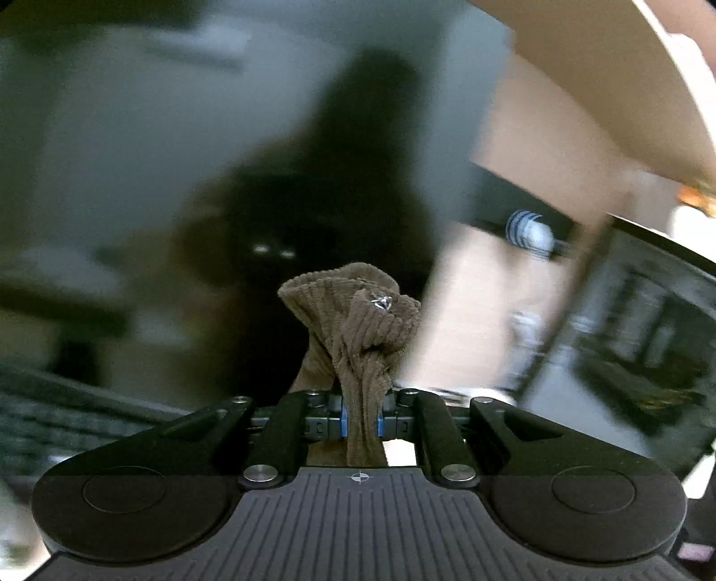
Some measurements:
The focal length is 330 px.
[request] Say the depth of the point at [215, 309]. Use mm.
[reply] 217
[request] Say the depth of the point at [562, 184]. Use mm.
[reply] 465
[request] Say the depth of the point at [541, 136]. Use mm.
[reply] 421
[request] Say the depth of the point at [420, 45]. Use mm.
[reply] 190
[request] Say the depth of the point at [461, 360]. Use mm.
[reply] 580
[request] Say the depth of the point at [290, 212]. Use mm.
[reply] 210
